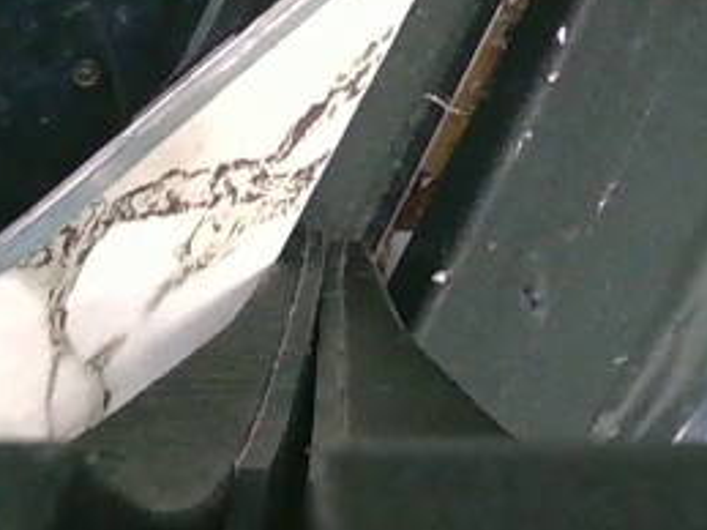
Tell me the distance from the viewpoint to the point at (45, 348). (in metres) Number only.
0.124
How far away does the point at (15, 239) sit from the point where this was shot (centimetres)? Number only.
10.7
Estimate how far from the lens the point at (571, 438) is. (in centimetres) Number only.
16.8
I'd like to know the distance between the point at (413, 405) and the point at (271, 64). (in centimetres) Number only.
5.2
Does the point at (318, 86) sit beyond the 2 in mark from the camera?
Yes.
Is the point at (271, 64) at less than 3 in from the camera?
No.
